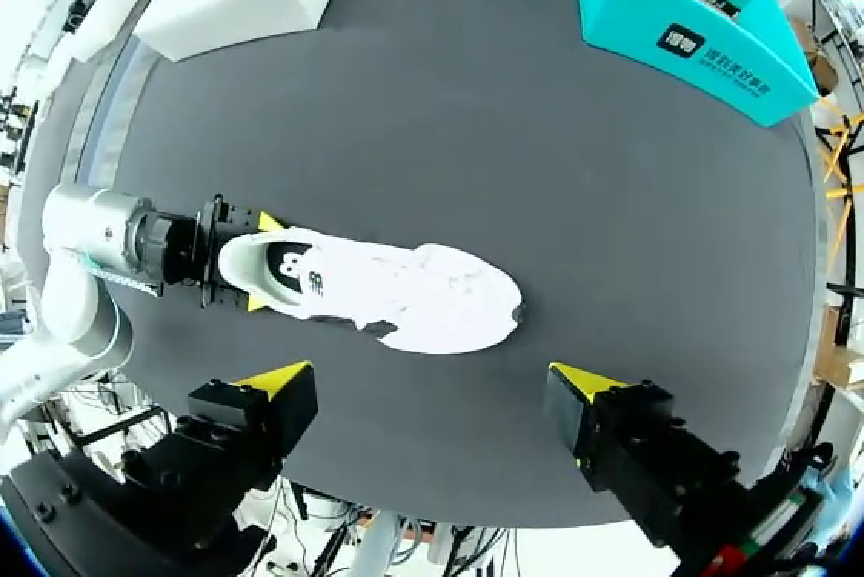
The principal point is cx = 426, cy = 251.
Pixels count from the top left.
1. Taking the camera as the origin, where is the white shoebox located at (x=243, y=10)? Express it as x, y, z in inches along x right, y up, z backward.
(-11.0, 14.1, -12.4)
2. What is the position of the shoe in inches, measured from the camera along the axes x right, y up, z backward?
(0.0, -1.6, -10.8)
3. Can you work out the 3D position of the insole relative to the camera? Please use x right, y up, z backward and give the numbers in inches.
(-6.3, -0.2, -12.7)
